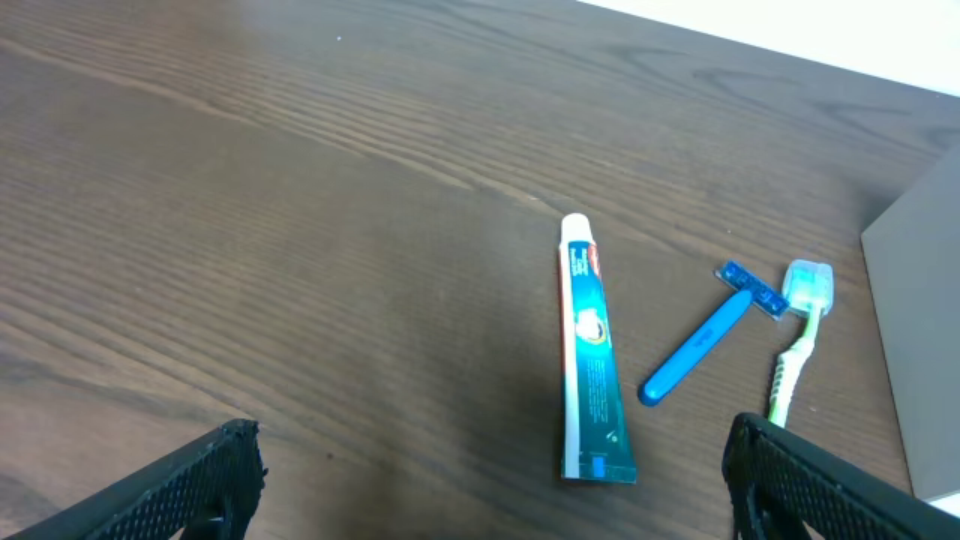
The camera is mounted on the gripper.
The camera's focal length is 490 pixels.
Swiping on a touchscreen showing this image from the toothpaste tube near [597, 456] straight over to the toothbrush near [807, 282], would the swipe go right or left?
right
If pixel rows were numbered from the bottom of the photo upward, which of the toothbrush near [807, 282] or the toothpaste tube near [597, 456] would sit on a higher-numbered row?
the toothbrush
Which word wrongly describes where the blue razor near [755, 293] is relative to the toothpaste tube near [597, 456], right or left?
left
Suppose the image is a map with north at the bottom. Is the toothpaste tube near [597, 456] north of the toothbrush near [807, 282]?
yes
